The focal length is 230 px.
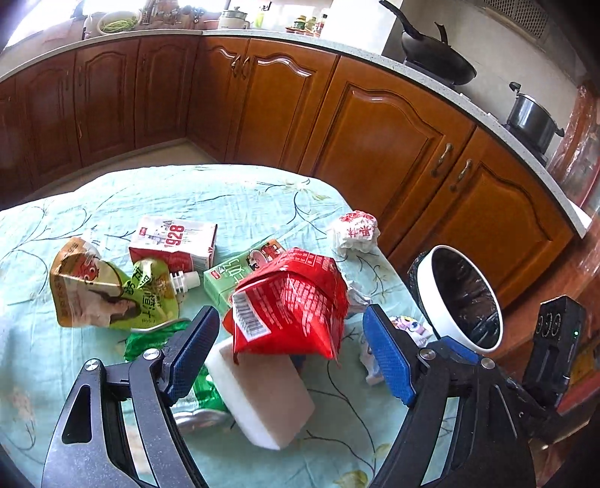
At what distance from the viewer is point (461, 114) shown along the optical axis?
1.284 ft

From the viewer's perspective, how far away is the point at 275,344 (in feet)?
0.361

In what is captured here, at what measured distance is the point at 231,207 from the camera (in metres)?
0.293

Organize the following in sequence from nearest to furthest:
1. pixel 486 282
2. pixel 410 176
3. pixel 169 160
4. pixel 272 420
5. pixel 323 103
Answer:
pixel 272 420 < pixel 486 282 < pixel 410 176 < pixel 323 103 < pixel 169 160

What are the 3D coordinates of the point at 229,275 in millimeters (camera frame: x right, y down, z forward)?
(-50, 24, 190)

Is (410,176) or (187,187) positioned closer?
(187,187)

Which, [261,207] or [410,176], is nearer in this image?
[261,207]

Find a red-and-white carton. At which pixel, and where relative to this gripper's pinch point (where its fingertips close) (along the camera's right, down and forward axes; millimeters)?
[172, 240], offset (-109, -41, 67)

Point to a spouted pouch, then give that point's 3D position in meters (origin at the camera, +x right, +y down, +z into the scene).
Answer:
[109,292], at (-0.144, 0.036, 0.142)

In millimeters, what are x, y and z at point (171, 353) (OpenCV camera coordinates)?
(-44, 40, 73)

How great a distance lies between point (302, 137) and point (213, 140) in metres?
0.588

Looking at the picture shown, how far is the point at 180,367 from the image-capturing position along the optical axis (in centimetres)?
6.8

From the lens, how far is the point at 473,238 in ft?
1.675

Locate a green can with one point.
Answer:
[187, 401]

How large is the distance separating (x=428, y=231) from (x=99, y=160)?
5.085ft

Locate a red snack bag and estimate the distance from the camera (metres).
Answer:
[289, 304], 0.114 metres

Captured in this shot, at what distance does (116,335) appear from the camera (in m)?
0.144

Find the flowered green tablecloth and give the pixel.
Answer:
(57, 356)

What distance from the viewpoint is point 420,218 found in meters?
0.606

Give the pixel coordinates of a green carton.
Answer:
(233, 277)

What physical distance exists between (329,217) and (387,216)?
17.27 inches

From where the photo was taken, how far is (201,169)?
42.0cm

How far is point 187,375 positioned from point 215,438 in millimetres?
103
